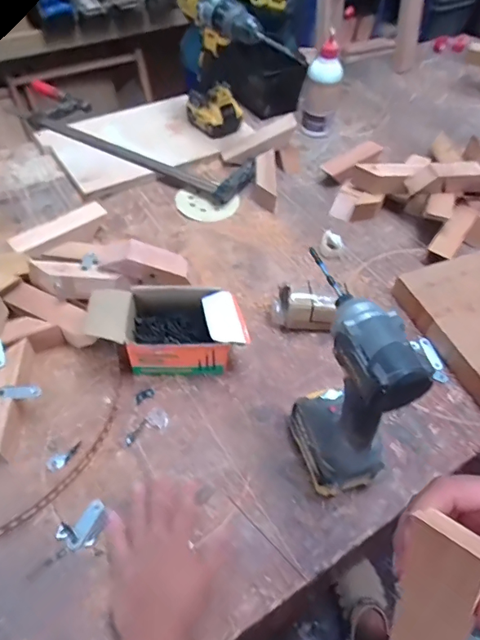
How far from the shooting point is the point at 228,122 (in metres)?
1.009

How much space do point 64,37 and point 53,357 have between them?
1.583 metres

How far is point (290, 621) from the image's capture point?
1172 millimetres

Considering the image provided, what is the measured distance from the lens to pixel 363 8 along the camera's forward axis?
2344 millimetres

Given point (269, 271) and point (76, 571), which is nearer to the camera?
point (76, 571)

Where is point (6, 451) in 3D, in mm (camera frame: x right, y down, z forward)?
(-275, 155, 548)

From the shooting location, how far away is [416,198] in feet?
2.805

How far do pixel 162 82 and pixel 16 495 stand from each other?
197.9 cm

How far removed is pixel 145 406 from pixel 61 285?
225mm

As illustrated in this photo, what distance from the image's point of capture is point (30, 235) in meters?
0.769

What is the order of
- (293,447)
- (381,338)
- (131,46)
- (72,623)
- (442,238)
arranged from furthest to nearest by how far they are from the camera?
(131,46), (442,238), (293,447), (72,623), (381,338)

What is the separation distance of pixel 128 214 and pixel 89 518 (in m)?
0.546

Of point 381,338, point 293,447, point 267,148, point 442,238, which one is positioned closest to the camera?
point 381,338

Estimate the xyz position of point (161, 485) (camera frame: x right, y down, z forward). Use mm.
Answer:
(-91, 192, 540)

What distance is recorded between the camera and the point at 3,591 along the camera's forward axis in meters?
0.479

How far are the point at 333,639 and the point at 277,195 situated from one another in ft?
3.524

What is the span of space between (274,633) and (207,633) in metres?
0.844

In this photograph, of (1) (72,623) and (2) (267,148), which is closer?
(1) (72,623)

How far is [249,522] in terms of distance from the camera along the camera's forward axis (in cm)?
53.5

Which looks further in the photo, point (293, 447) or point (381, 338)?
point (293, 447)

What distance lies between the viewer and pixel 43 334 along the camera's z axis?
0.644m

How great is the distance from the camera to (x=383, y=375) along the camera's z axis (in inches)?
15.12

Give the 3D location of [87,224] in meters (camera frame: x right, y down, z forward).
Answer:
(-0.269, -0.168, 0.822)
